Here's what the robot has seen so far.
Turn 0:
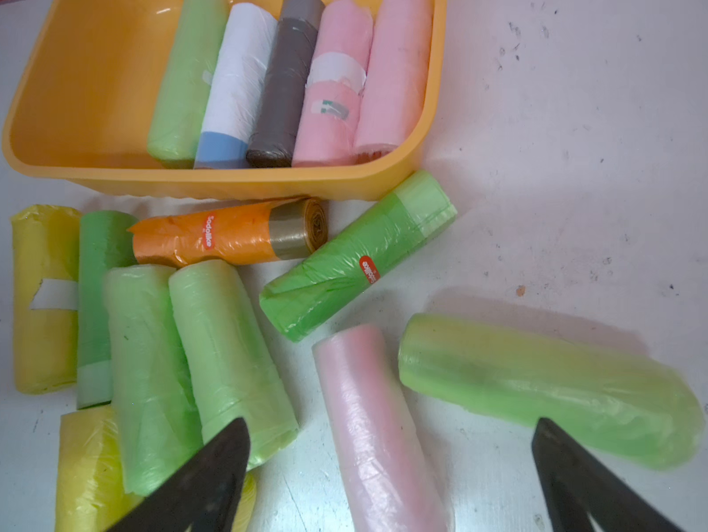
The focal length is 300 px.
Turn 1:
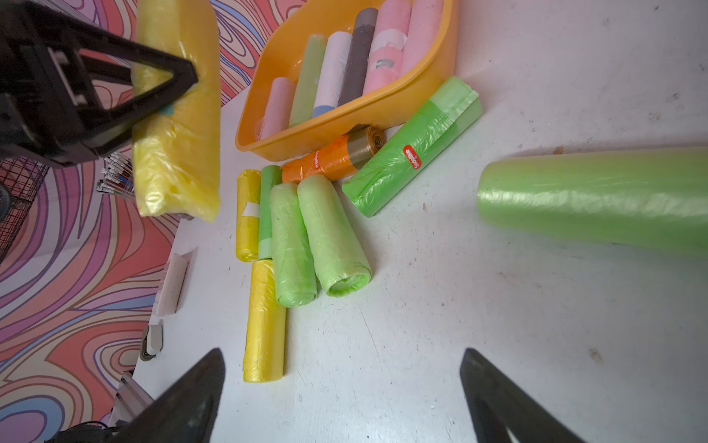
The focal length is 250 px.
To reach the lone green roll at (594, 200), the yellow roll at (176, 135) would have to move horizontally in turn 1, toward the right.
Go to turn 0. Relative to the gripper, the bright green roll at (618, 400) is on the right.
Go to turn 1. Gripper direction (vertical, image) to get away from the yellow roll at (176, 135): down.
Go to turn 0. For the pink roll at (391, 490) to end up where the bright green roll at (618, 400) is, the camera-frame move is 4.8 inches to the right, 2.1 inches up and 0.4 inches back.
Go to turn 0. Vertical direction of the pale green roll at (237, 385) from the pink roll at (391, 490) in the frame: up
